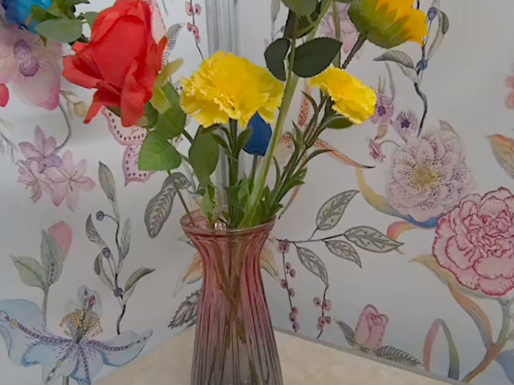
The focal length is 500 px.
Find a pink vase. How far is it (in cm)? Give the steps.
Position in the image: (235, 344)
Endpoints: (196, 326), (271, 321)
Apparent size = sqrt((271 - 196)**2 + (326 - 321)**2) = 75 px
Actual size ~ 7.8 cm
Distance from the camera = focal length * actual size / apparent size = 500 * 7.8 / 75 = 52.0 cm
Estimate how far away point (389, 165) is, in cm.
68.2
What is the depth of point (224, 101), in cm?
36.3
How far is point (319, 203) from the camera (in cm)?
75.6
